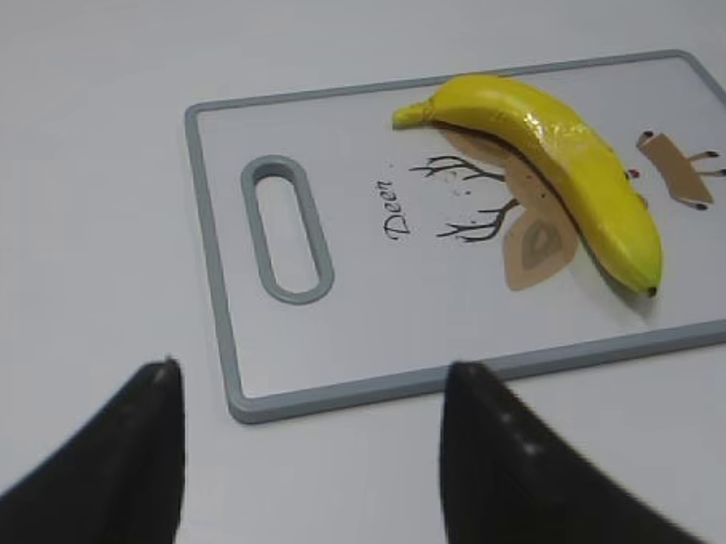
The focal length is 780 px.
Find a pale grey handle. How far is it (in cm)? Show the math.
Pixel: (284, 168)
Endpoints: (252, 239), (320, 220)
Apparent size = √((320 - 252)² + (239 - 220)²) = 71 px
Real size ≈ 4.1 cm
Depth = focal length · real size / apparent size = 780 · 4.1 / 71 = 45.0 cm
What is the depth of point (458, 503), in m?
0.108
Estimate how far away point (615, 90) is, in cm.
54.2
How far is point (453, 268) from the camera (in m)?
0.436
